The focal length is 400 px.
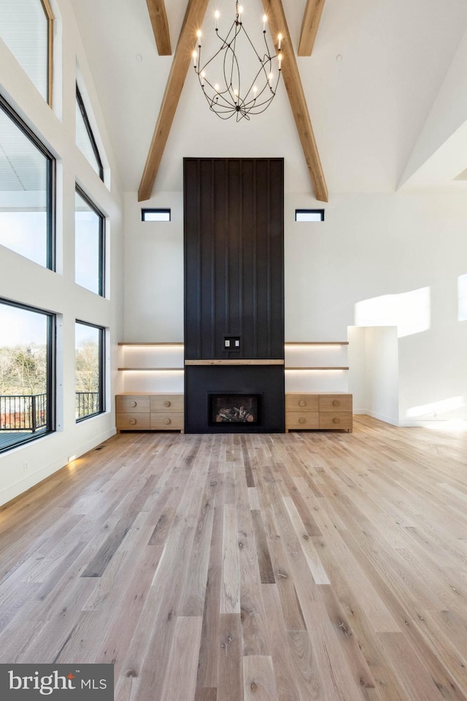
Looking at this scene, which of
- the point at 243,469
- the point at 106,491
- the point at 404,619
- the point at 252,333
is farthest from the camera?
the point at 252,333

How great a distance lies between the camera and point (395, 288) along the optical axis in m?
6.81

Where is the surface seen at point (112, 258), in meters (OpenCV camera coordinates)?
(-1.85, -1.41, 6.06)

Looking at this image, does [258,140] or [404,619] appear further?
[258,140]

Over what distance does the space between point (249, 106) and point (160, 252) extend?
2614mm

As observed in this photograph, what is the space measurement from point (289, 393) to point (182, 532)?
12.8 feet

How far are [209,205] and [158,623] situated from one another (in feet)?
18.5

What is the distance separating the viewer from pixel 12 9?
345cm

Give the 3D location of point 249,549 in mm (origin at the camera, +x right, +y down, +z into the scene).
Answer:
(95, 1151, 2301)

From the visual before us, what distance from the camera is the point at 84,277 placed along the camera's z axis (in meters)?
5.05

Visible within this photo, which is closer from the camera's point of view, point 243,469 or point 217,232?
point 243,469

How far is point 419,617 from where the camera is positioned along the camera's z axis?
5.47 feet

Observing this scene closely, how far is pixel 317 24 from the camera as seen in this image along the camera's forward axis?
475cm

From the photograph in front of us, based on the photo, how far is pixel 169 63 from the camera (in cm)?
522

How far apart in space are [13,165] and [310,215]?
4.82m

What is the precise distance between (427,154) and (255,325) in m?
3.49

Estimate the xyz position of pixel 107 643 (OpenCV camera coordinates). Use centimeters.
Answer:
(-48, 111, 151)

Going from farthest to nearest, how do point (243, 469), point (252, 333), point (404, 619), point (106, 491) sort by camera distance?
point (252, 333) → point (243, 469) → point (106, 491) → point (404, 619)

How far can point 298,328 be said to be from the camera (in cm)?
675

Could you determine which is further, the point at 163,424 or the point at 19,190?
the point at 163,424

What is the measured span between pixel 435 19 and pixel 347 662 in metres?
6.53

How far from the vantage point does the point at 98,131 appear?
5500 millimetres

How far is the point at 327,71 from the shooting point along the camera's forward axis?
5.40 m
